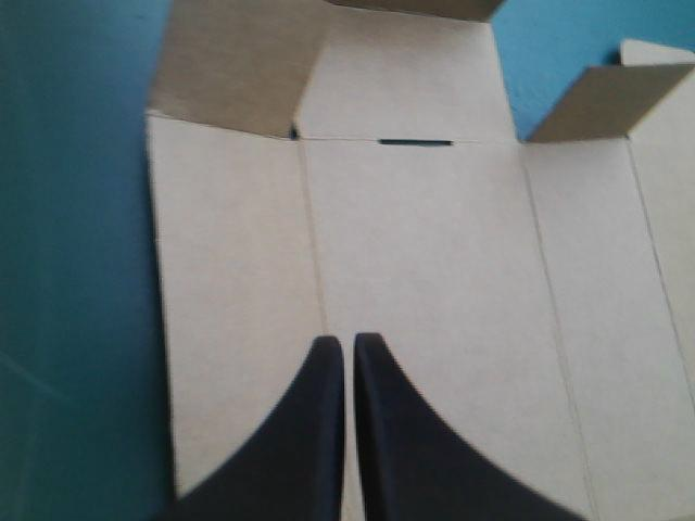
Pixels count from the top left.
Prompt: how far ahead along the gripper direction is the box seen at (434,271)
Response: Roughly 24.2 cm

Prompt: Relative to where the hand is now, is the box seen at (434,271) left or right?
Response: Right

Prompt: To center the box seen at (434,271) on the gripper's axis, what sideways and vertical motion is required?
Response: Right by 6.5 cm and down by 8.7 cm

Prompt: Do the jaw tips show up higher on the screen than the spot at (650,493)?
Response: Yes

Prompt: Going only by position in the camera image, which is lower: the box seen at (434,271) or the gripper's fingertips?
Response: The gripper's fingertips

